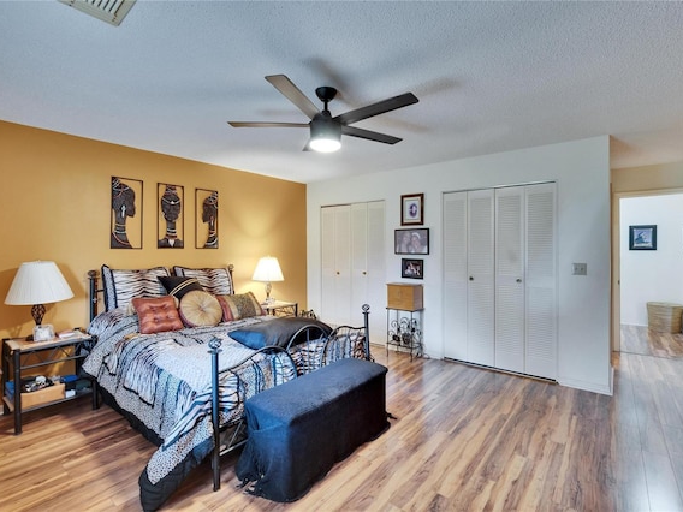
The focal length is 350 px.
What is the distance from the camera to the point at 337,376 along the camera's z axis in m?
2.39

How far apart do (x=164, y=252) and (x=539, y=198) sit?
13.3ft

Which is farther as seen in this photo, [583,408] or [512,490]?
[583,408]

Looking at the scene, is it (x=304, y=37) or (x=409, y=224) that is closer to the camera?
(x=304, y=37)

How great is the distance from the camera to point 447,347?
14.1 ft

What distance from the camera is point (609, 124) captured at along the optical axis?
289 cm

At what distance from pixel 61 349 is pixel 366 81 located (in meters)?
3.43

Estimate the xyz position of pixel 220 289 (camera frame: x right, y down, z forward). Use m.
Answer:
(-1.36, 0.38, 4.04)

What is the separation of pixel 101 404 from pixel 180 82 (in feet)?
9.10

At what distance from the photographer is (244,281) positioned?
472 centimetres

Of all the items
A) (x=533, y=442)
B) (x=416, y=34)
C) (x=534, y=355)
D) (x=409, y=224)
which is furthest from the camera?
(x=409, y=224)

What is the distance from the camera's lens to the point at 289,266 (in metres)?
5.38

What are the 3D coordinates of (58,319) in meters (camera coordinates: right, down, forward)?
(-2.52, 0.57, 3.22)

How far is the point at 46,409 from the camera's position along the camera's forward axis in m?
3.07

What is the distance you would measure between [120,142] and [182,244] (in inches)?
46.6

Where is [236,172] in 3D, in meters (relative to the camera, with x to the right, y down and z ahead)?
(-1.36, -1.08, 4.62)

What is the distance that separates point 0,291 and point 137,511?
7.46 ft

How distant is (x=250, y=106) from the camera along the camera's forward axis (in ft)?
8.53

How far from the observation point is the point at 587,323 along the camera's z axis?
11.0ft

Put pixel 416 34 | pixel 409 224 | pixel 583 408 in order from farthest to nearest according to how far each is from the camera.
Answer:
pixel 409 224 > pixel 583 408 > pixel 416 34

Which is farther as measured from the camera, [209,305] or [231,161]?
[231,161]

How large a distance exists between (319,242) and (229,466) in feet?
12.1

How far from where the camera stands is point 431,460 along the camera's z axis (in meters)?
2.28
